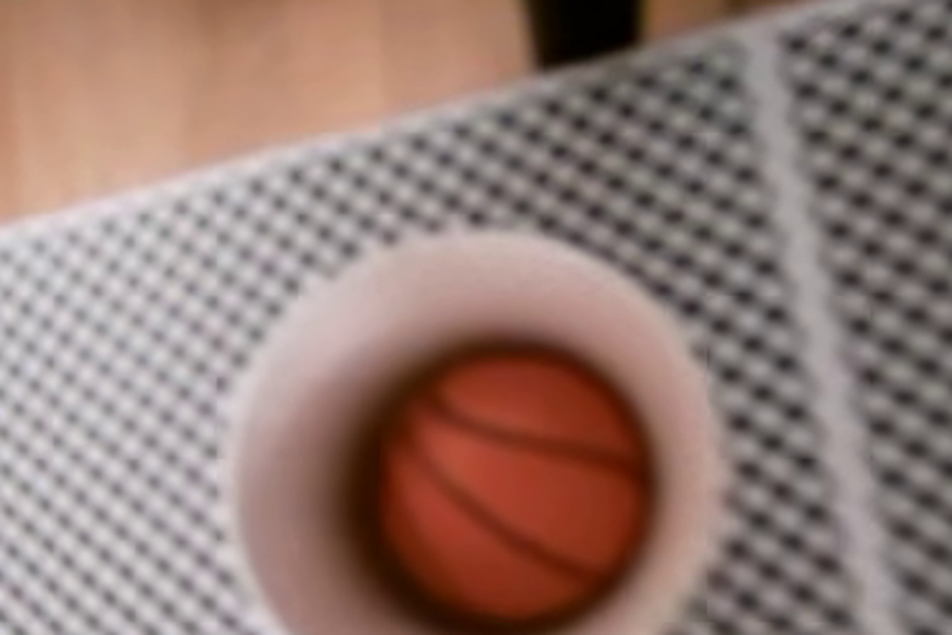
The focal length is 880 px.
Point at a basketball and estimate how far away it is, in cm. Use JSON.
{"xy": [514, 480], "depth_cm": 19.3}
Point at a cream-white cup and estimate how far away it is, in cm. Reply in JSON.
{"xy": [307, 547], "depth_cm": 19.5}
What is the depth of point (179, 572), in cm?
28.3
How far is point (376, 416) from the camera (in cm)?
21.4
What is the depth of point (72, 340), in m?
0.301
